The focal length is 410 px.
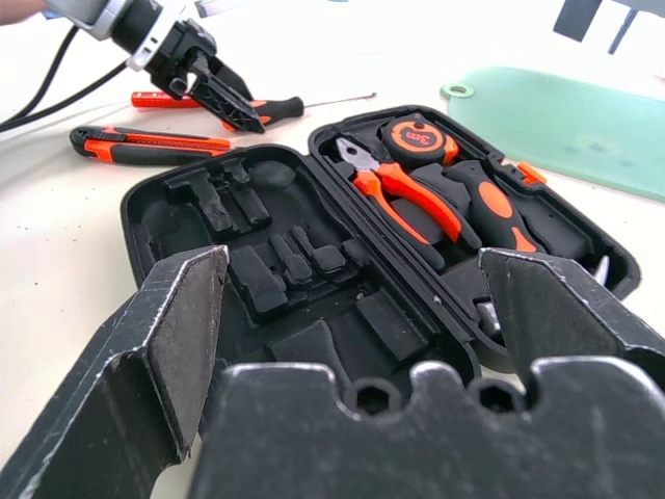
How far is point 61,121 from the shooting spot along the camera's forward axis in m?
0.389

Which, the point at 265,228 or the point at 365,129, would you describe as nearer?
the point at 265,228

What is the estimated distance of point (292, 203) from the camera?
1.003 ft

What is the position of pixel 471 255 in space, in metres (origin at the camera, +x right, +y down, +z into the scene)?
(0.096, 0.007, 0.281)

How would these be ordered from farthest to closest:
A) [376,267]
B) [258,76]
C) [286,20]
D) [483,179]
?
[286,20] > [258,76] > [483,179] > [376,267]

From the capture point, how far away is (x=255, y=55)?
51.4 centimetres

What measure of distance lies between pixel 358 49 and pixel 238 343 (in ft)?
1.471

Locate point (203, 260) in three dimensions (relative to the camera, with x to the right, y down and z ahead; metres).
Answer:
(-0.026, 0.003, 0.086)

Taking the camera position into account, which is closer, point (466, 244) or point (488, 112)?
point (466, 244)

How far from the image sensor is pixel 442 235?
293mm

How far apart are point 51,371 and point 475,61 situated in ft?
1.810

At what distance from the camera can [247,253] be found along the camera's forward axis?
0.850ft

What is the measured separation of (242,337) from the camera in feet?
0.783

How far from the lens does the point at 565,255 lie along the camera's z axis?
27.8 centimetres

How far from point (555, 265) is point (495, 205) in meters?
0.236

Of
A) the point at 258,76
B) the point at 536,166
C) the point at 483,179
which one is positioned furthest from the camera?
the point at 258,76

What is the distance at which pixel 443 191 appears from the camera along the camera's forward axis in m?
0.311

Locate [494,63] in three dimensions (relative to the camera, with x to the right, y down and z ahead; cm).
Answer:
(21.2, -23.3, 53.2)

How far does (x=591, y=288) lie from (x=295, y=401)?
0.175 feet

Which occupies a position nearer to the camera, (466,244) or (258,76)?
(466,244)

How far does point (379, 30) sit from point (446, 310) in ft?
1.622

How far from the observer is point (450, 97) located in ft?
1.528

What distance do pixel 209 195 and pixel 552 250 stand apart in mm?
239
